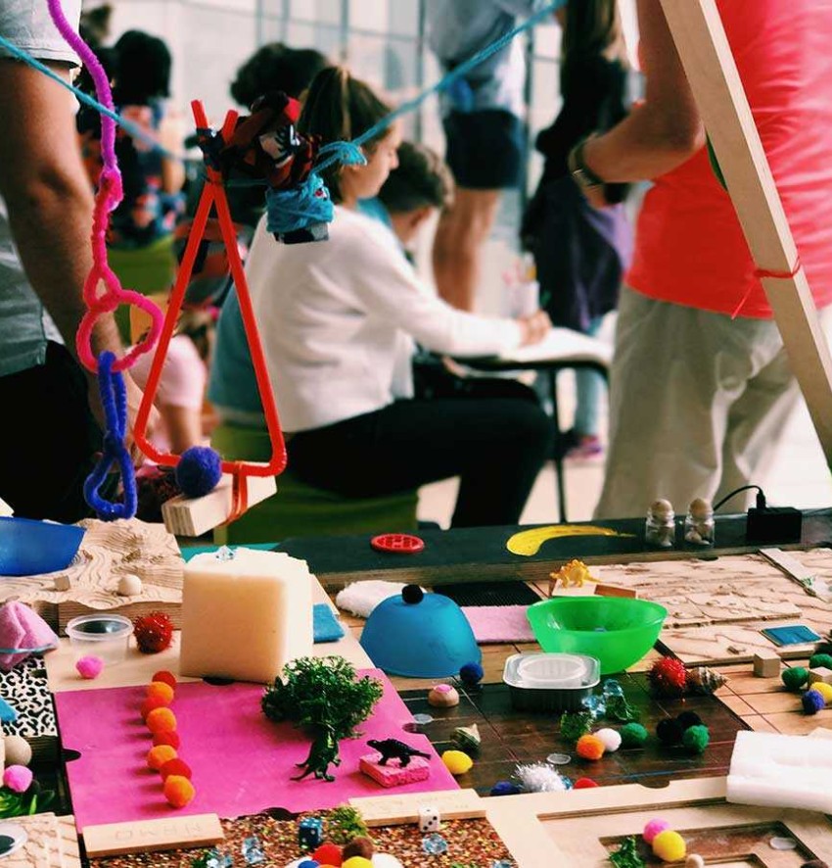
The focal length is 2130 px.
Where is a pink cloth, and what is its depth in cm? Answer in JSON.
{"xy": [216, 754], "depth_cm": 162.5}
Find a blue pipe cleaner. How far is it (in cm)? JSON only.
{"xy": [112, 446], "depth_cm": 164.1}
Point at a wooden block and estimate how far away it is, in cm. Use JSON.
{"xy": [152, 835], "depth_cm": 150.2}
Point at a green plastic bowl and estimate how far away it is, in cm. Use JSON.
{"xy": [598, 628], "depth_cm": 185.1}
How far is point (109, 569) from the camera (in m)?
1.900
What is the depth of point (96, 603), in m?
1.833
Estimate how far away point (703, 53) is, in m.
1.863
